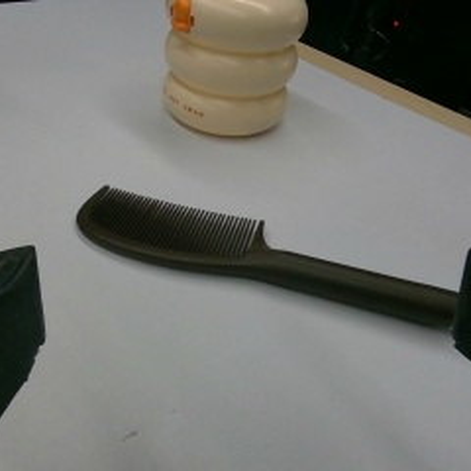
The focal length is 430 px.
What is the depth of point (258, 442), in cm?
16.5
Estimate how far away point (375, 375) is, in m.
0.191
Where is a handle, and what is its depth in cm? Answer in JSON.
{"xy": [407, 299], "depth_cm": 20.5}
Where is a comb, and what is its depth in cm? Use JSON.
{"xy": [175, 236], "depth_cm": 23.4}
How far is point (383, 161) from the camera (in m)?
0.330
